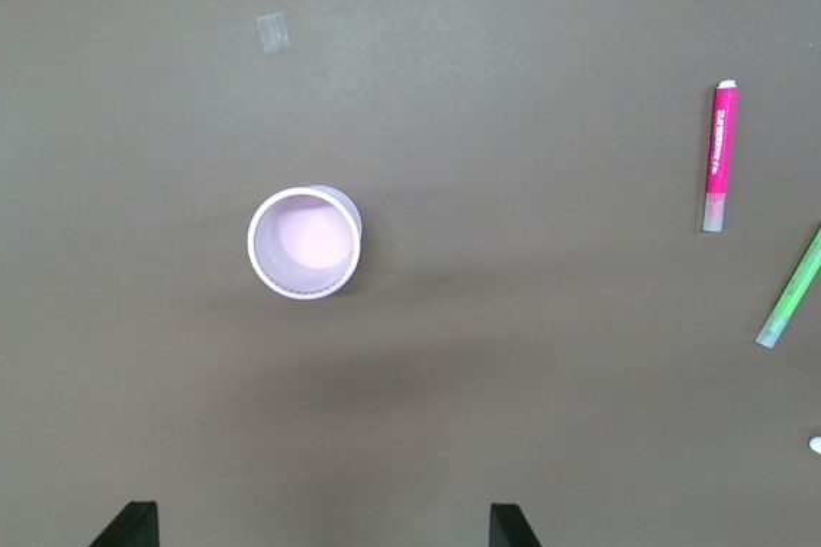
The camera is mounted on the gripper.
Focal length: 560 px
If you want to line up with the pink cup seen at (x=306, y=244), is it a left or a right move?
left

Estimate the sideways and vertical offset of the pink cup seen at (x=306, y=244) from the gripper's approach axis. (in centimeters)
left: 4.3, up: 8.6

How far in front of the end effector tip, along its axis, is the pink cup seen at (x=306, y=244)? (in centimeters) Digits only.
38.4

